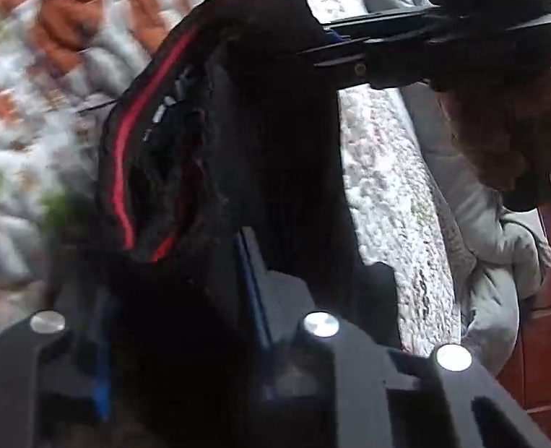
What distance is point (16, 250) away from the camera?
10.8 cm

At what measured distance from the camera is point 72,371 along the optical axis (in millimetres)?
73

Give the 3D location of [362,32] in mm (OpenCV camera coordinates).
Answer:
(49, -97, 216)

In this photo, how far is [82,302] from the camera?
3.46 inches

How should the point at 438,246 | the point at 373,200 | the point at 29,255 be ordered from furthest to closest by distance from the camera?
the point at 438,246, the point at 373,200, the point at 29,255

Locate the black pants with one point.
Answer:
[224,123]

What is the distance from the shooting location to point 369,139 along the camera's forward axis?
1.793 feet

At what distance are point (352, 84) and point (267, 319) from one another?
0.373ft

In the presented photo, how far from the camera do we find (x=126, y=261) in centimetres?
11.0

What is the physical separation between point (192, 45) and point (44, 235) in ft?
0.292

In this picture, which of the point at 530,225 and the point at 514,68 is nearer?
the point at 514,68

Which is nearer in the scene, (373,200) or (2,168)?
(2,168)

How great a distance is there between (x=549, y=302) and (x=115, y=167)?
1.662 meters

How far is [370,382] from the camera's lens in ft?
0.247

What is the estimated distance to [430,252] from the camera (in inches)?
33.60

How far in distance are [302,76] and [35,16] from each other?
10.5 cm

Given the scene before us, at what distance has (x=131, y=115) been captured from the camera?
13.5 centimetres

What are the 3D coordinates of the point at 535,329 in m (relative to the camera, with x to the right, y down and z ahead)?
(0.915, 0.403, 1.333)
